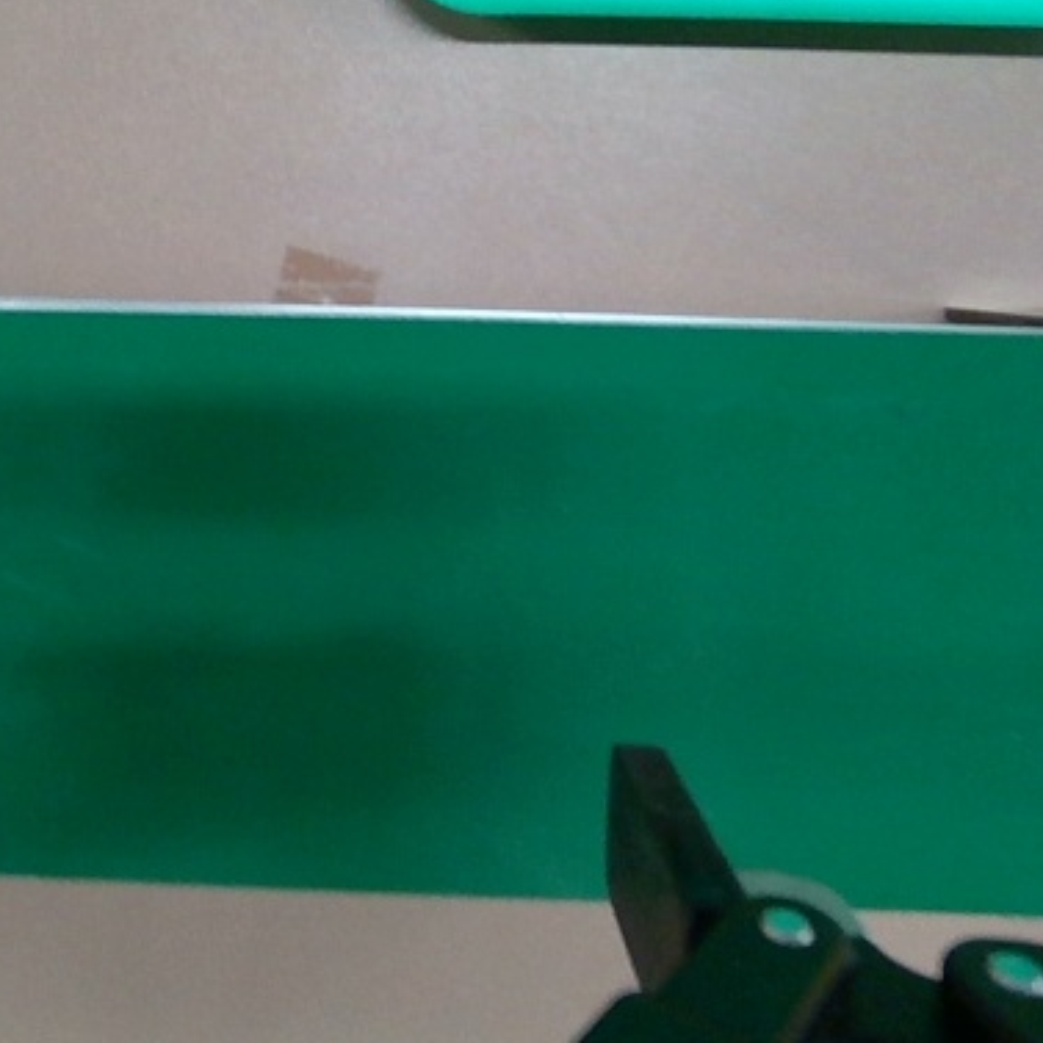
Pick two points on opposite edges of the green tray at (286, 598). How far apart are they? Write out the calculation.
Physical size ≈ 14.5 cm
Edge pixels: (357, 887), (378, 320)
Size in pixels = √((378 - 357)² + (887 - 320)²) = 567 px
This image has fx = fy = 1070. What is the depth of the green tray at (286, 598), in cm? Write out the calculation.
Depth = focal length × physical size / size in pixels = 1070 × 14.5 / 567 = 27.4 cm
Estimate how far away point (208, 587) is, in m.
0.264
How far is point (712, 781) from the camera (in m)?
0.267
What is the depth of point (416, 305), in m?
0.326
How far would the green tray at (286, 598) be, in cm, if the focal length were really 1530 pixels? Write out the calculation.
Depth = focal length × physical size / size in pixels = 1530 × 14.5 / 567 = 39.1 cm
